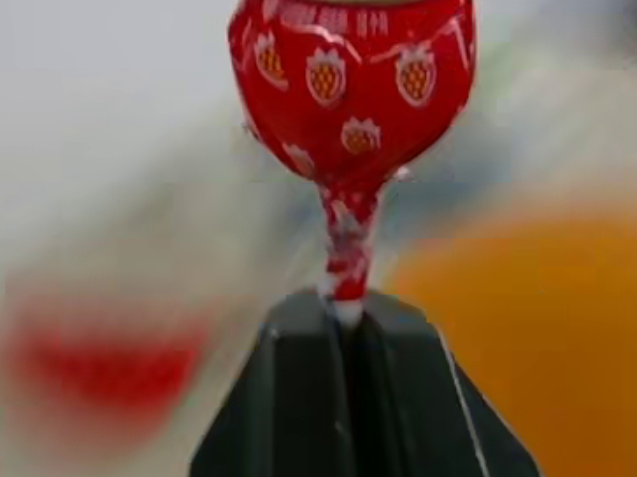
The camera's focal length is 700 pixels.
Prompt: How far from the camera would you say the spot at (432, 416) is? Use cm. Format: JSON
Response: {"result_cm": 6.5}

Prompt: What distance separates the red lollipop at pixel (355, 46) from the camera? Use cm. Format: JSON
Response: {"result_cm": 7.6}

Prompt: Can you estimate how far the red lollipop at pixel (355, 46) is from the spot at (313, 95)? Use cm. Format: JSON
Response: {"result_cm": 0.7}

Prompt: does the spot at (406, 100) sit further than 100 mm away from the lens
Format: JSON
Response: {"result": false}

